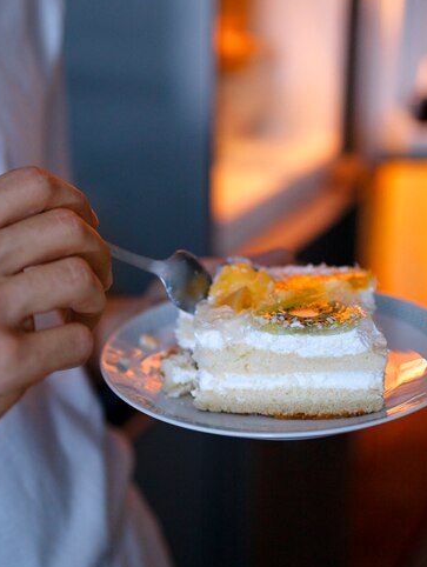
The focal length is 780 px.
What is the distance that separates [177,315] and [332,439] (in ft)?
3.49

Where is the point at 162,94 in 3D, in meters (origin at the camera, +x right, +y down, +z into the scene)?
(-0.08, -0.30, 1.23)

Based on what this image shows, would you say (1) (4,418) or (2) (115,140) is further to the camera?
(2) (115,140)

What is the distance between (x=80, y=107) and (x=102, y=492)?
0.75 meters

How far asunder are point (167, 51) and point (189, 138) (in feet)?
0.45

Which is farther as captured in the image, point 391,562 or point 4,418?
point 391,562

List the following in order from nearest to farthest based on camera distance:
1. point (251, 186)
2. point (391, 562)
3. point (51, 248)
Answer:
point (51, 248) < point (251, 186) < point (391, 562)

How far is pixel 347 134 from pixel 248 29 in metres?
0.41

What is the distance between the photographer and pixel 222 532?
1.38m

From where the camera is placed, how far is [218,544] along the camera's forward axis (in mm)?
1386

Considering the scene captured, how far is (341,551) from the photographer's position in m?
1.82

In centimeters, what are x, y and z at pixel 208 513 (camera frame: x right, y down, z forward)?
(-1, 40, 136)

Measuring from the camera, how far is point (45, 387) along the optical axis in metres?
0.74

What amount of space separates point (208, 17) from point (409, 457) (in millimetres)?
1621

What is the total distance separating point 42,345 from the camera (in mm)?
443

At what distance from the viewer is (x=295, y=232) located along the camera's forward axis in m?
1.60

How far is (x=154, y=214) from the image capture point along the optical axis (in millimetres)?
1277

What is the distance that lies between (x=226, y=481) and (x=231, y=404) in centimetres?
78

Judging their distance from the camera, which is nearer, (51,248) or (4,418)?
(51,248)

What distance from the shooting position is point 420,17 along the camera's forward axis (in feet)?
7.42

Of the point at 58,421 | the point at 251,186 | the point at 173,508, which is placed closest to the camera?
the point at 58,421

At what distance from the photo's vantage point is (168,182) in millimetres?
1259

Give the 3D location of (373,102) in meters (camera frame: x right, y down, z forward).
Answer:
(0.45, -0.51, 2.22)
